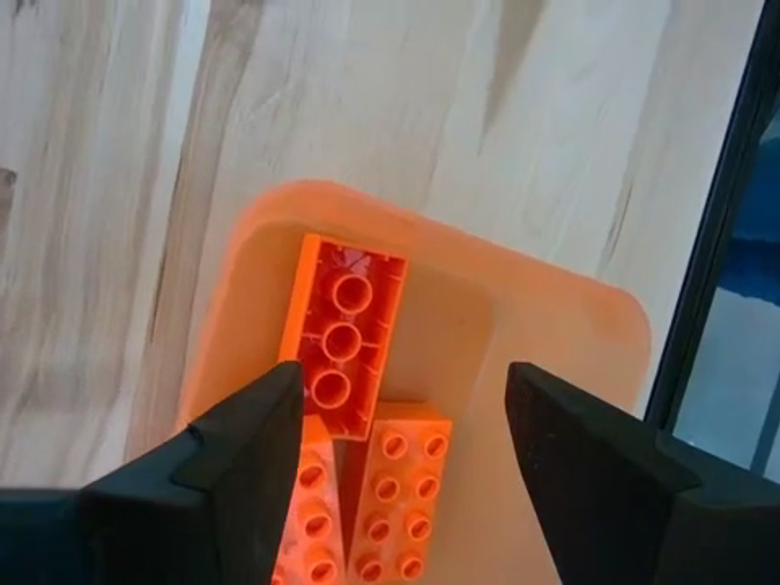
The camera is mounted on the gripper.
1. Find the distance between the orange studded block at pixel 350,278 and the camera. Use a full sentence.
Seen from the camera, the orange studded block at pixel 350,278 lies at a depth of 16.9 cm.
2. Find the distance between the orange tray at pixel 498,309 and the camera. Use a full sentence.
Seen from the camera, the orange tray at pixel 498,309 lies at a depth of 22.2 cm.
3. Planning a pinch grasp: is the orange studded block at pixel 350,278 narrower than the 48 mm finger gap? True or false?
true
